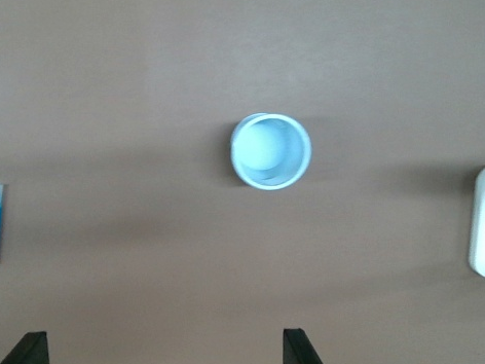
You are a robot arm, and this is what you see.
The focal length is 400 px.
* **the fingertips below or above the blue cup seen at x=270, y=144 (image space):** below
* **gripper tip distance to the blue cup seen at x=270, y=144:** 0.424 metres
